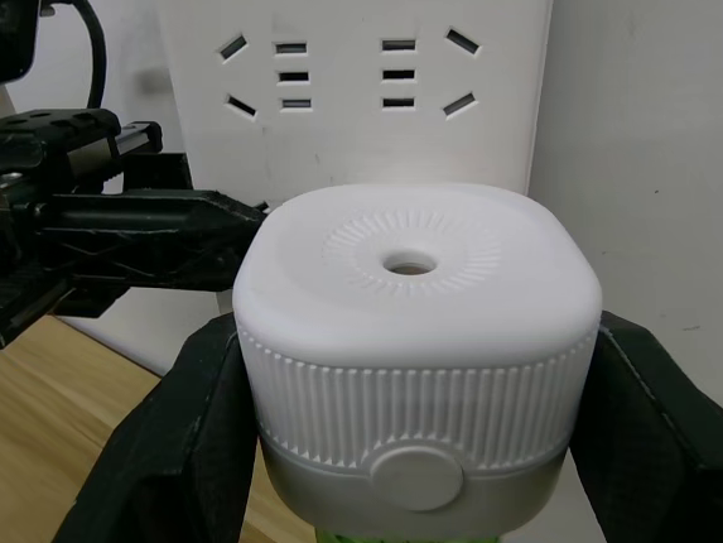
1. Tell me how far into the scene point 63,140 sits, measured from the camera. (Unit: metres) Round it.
Roughly 0.13 m.
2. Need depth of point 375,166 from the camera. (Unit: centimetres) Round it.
Roughly 12 cm.
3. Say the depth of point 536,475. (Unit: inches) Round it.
Roughly 3 in.
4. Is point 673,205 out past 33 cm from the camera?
No.
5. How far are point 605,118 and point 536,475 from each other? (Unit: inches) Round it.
Roughly 5 in.
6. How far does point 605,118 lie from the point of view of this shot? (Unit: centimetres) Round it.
Roughly 15 cm.
